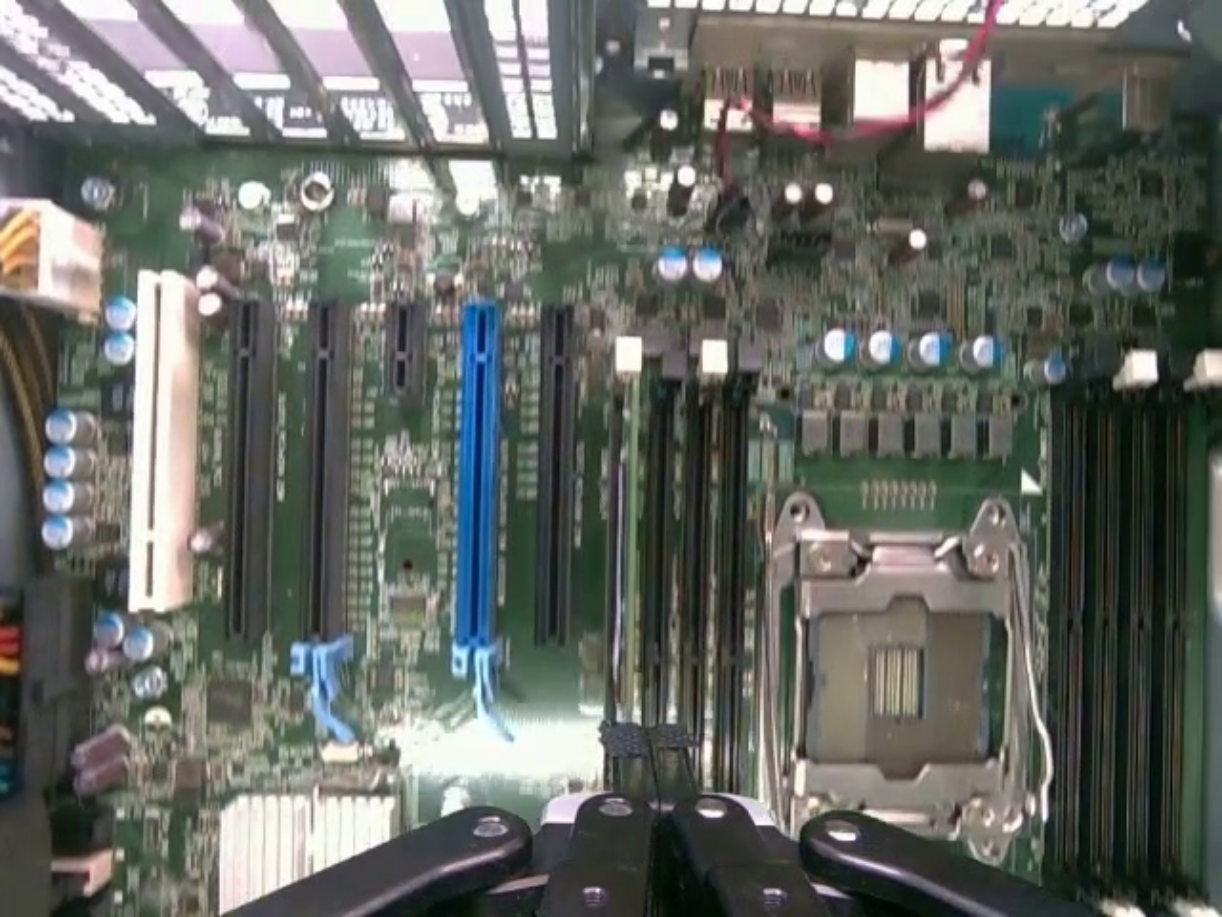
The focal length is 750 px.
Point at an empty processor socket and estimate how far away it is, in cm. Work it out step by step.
Location: (898, 669)
Edge pixels: (794, 685), (1028, 664)
Span in pixels = √((1028 − 794)² + (685 − 664)²) = 235 px
True span ≈ 6.7 cm
Depth = focal length × true span ÷ span in pixels = 750 × 6.7 ÷ 235 = 21.4 cm
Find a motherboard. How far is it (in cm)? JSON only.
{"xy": [422, 497], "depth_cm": 20.5}
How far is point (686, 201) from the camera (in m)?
0.205
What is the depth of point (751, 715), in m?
0.206
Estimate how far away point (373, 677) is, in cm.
20.3
